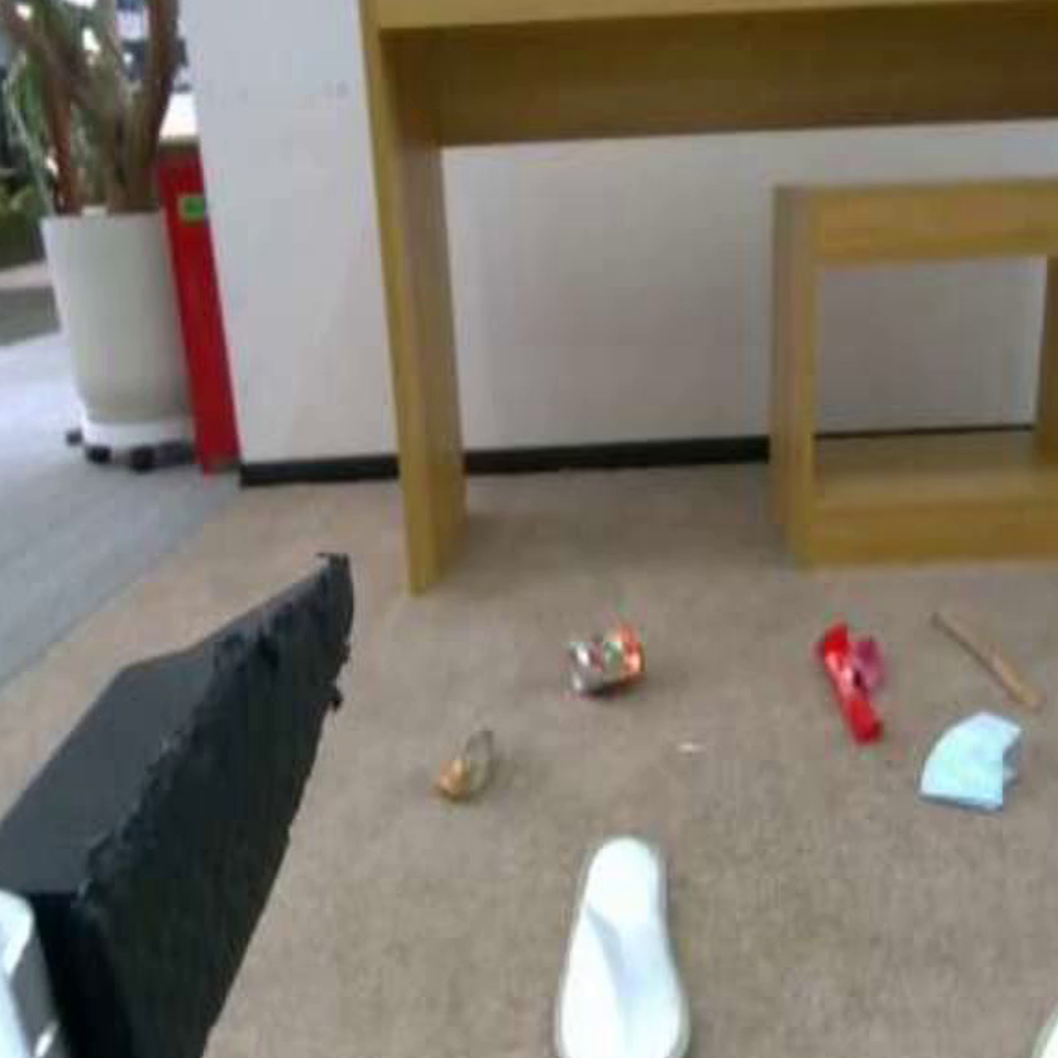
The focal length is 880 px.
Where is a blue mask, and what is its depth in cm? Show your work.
Pixel: (973, 757)
Edges: (961, 806), (979, 712)
Apparent span = √((979 − 961)² + (806 − 712)²) = 96 px
Physical span ≈ 10.7 cm
Distance = focal length × physical span / apparent span = 880 × 10.7 / 96 = 98.1 cm
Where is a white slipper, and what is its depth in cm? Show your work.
Pixel: (622, 968)
Edges: (563, 965), (676, 965)
Apparent span = 676 − 563 = 113 px
Physical span ≈ 9.8 cm
Distance = focal length × physical span / apparent span = 880 × 9.8 / 113 = 76.3 cm
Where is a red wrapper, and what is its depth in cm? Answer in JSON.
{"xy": [851, 679], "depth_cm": 115.7}
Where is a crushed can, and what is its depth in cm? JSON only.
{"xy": [607, 659], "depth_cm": 120.1}
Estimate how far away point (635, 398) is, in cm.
208.7
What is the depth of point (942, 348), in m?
2.045
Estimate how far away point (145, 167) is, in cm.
225.2
